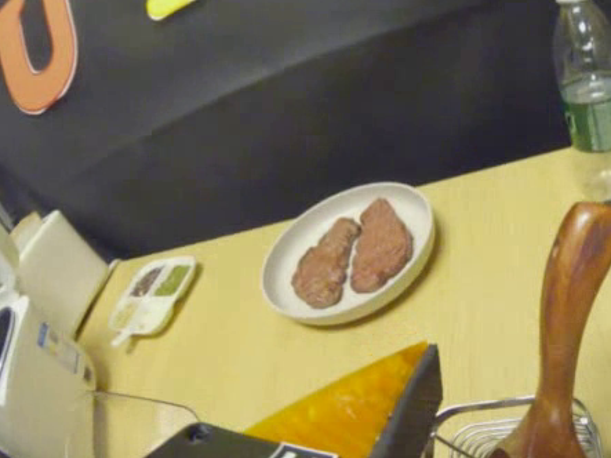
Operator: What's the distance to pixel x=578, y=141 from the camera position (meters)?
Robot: 0.314m.
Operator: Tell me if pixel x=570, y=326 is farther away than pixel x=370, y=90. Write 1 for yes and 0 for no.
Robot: 0
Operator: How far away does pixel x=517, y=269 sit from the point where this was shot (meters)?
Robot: 0.334m.
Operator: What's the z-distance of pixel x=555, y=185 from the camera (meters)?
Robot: 0.386m.
